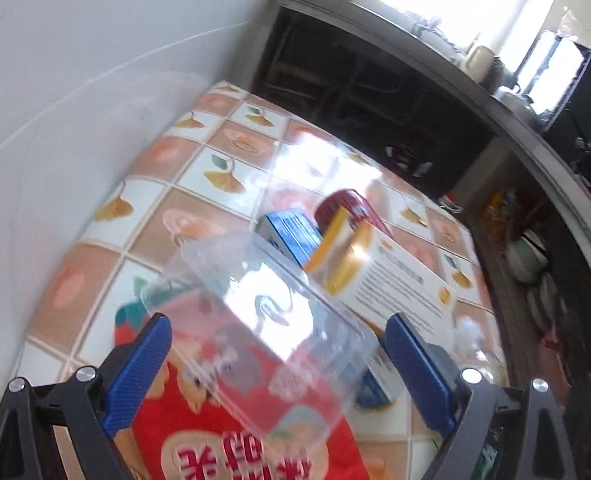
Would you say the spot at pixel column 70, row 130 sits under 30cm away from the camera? yes
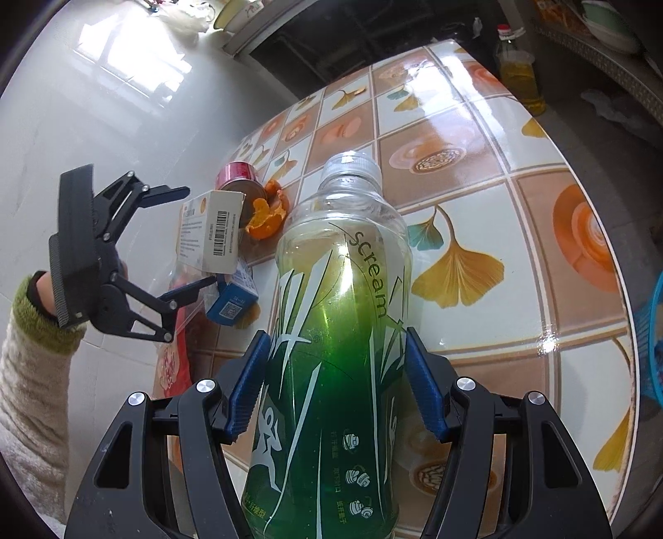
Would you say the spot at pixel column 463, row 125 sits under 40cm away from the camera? yes
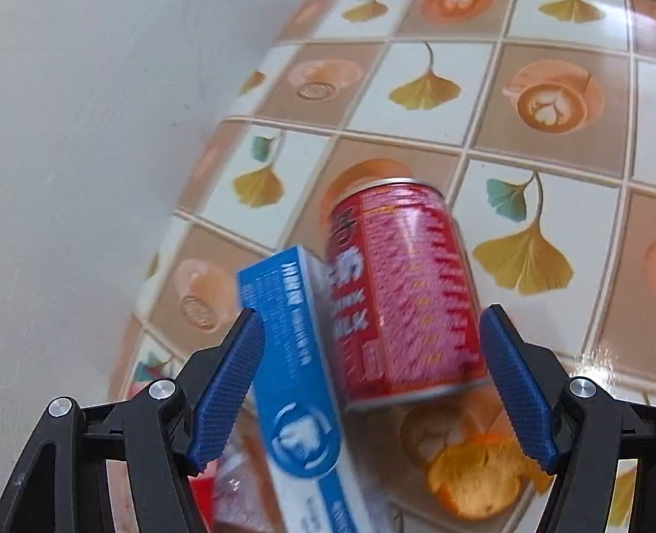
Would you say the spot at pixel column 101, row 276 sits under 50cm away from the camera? yes
